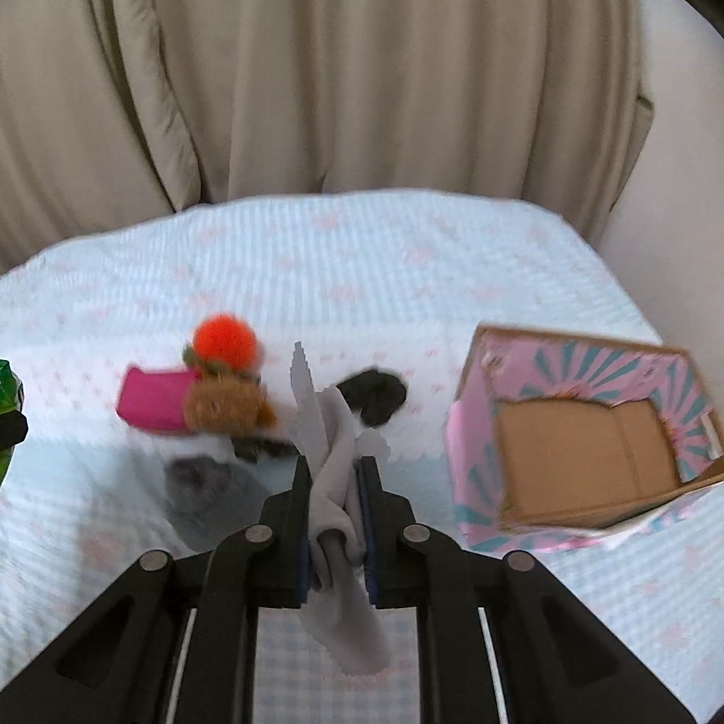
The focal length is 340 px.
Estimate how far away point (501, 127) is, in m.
0.515
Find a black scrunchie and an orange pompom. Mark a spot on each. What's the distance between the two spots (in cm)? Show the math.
Black scrunchie: pixel (371, 392), depth ≈ 32.3 cm
Orange pompom: pixel (223, 340), depth ≈ 32.2 cm
Difference in the image plane ≈ 15.3 cm
Depth difference = 32.3 - 32.2 = 0.1 cm
Distance = √(difference in the image plane² + depth difference²) = √(15.3² + 0.1²) = 15.3 cm
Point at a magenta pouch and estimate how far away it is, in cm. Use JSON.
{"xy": [154, 399], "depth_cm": 29.6}
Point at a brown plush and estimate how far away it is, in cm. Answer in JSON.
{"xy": [223, 409], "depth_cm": 24.9}
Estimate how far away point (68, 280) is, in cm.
49.8
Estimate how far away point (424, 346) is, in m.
0.369
